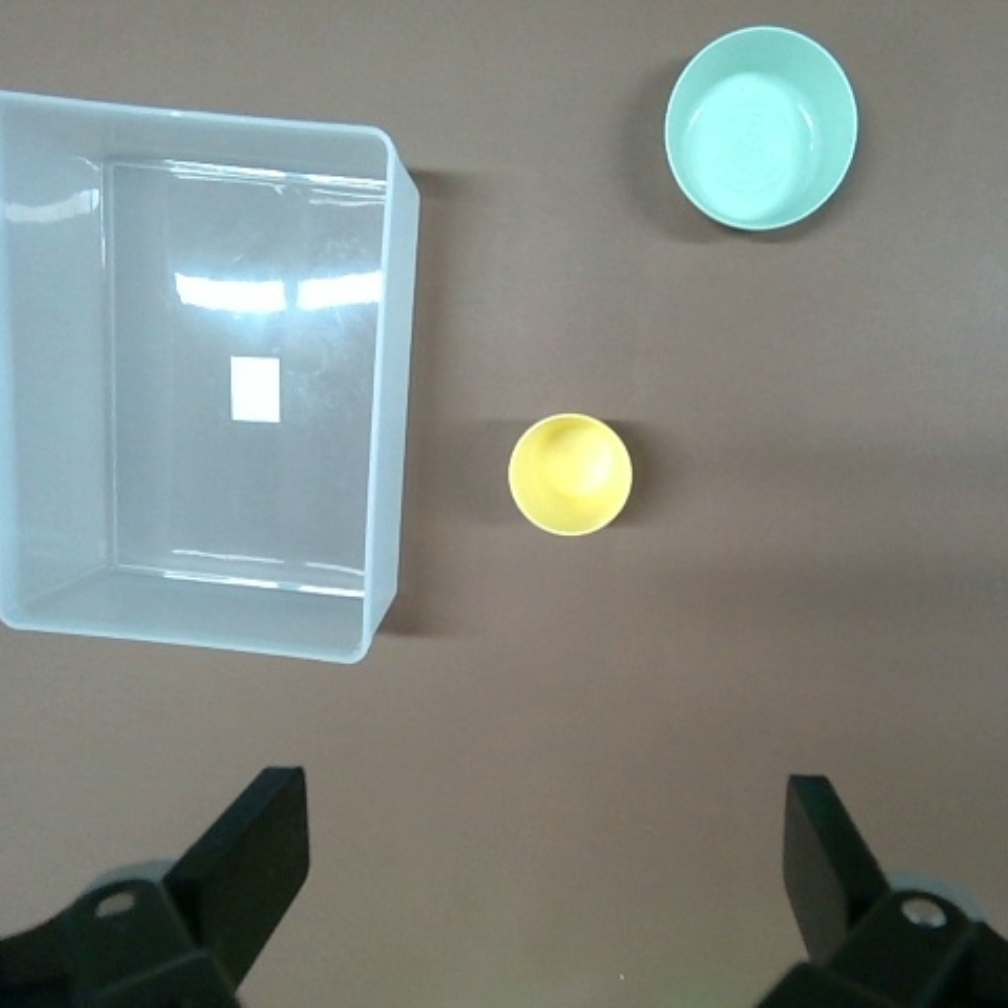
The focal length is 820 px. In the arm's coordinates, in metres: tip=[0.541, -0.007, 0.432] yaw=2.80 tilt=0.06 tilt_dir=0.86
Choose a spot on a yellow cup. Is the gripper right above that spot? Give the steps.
Yellow cup: pixel (572, 473)
Where the gripper would land: (596, 525)
Gap right in the picture: about -0.018 m
Gap up in the picture: about 0.031 m
Picture right, in the arm's axes = (cos(yaw), sin(yaw)) = (cos(2.80), sin(2.80)) = (-0.942, 0.335)
Picture up, in the arm's axes = (-sin(yaw), cos(yaw)) = (-0.335, -0.942)
Move = gap right * picture right + gap up * picture up = -0.018 * (-0.942, 0.335) + 0.031 * (-0.335, -0.942) = (0.007, -0.035) m
New position = tip + move = (0.541, -0.007) + (0.007, -0.035) = (0.548, -0.042) m
Distance to move = sqrt(0.007^2 + (-0.035)^2) = 0.036 m
Lined up (within 0.02 m)? 0.036 >= 0.02, so no
